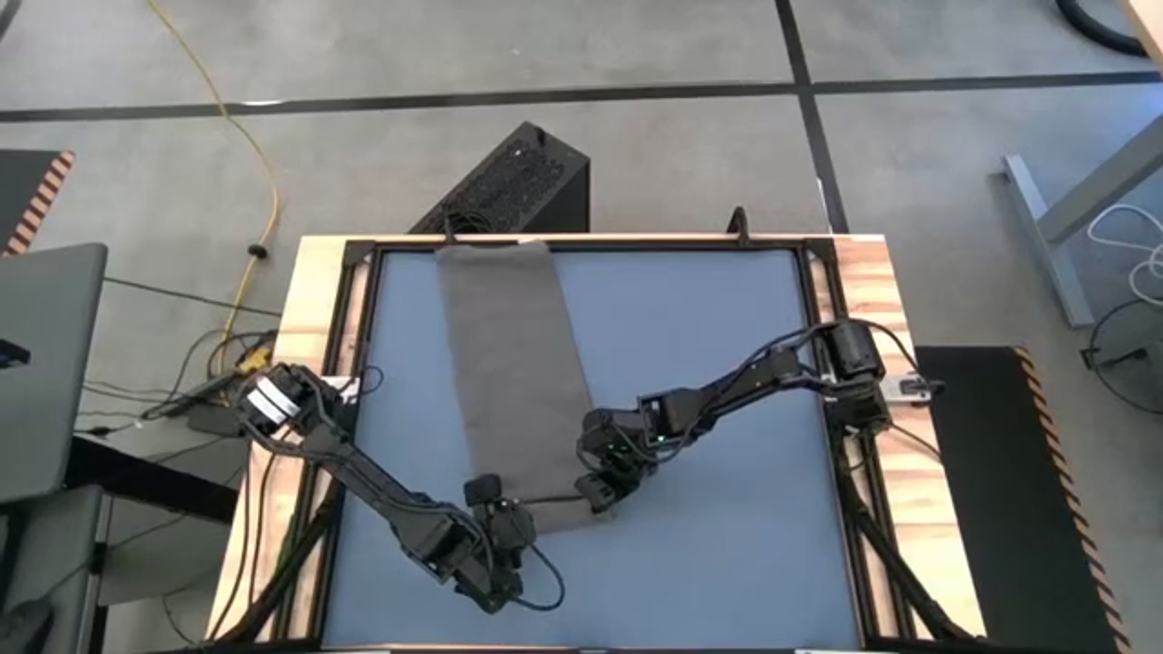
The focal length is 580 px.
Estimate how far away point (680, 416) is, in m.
0.811
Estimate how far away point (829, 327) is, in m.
0.722
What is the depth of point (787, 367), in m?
0.697
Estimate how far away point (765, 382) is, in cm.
71.6
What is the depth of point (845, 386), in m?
0.685
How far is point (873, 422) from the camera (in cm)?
89.9
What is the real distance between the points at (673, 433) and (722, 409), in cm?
8.1
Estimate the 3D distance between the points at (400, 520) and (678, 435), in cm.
38.3
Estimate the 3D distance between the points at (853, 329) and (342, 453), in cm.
61.6
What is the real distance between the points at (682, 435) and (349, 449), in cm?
43.6
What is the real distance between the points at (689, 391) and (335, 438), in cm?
45.8
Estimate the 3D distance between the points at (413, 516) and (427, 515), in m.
0.018
